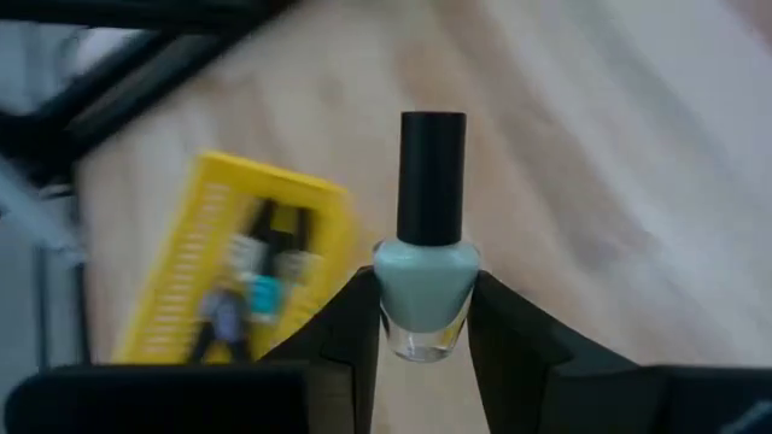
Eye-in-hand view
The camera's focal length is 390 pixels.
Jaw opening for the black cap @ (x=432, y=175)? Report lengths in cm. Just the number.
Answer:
1.5
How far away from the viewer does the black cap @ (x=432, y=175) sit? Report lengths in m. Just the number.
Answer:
0.089
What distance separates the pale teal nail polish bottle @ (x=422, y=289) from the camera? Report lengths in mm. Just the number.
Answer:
93
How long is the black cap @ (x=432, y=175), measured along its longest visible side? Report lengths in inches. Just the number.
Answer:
1.2
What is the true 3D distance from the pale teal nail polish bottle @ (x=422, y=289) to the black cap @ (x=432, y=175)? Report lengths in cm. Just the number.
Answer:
2.7
